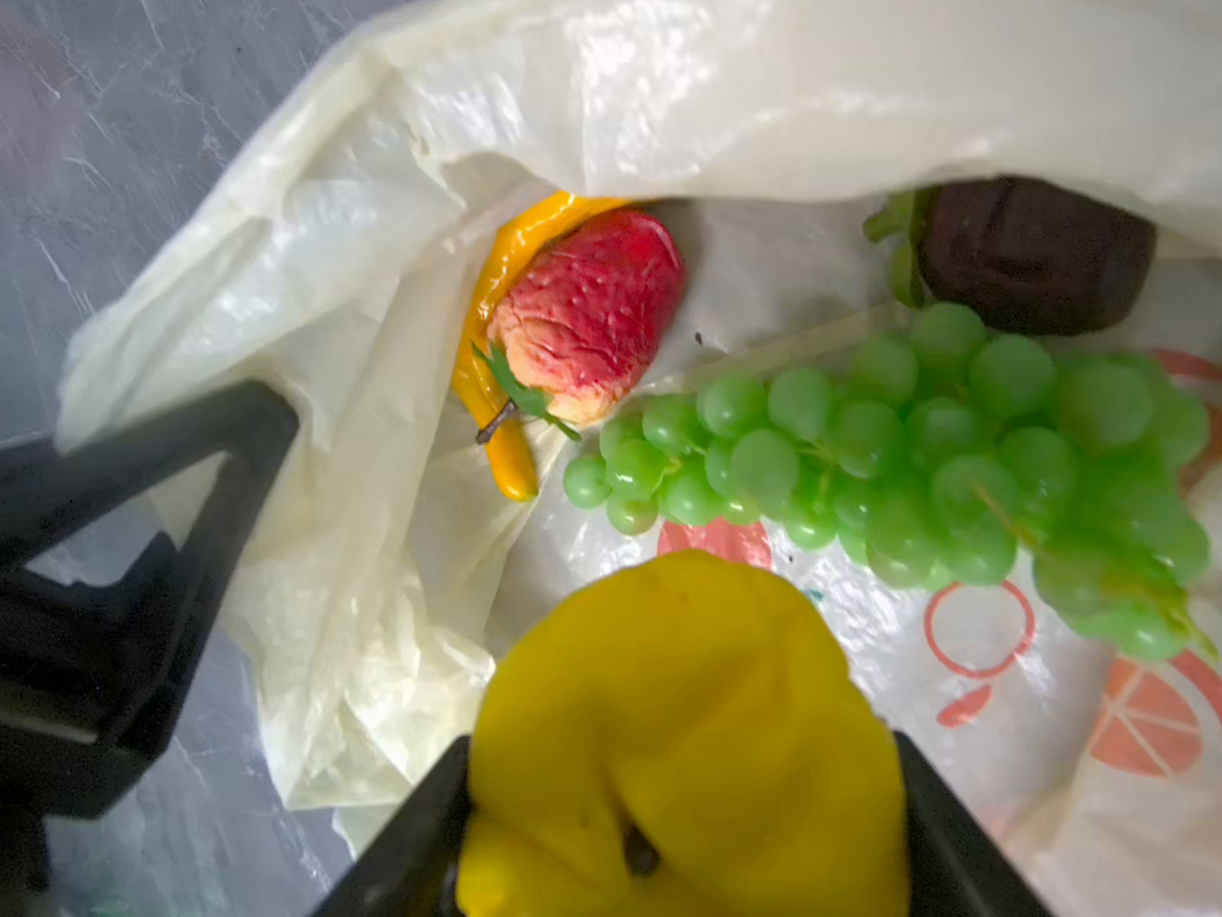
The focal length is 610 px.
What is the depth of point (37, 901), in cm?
11.5
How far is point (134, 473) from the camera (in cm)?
11.8
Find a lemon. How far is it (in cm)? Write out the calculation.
Position in the image: (668, 645)
Endpoints: (469, 765), (900, 765)
Span in pixels = 900 - 469 = 431 px
Physical span ~ 5.2 cm
Distance from the camera = focal length * physical span / span in pixels = 610 * 5.2 / 431 = 7.4 cm
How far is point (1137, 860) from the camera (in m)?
0.153
